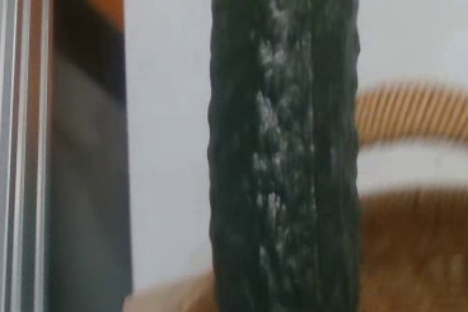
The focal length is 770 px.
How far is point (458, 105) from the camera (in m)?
0.27
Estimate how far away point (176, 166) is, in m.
0.44
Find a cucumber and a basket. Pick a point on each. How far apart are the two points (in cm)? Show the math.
Cucumber: pixel (282, 148), depth ≈ 15.3 cm
Basket: pixel (458, 265), depth ≈ 32.3 cm
Difference in the image plane ≈ 10.6 cm
Depth difference = 32.3 - 15.3 = 17.0 cm
Straight-line distance = sqrt(difference in the image plane^2 + depth difference^2) = sqrt(10.6^2 + 17.0^2) = 20.0 cm
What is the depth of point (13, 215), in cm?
60.5
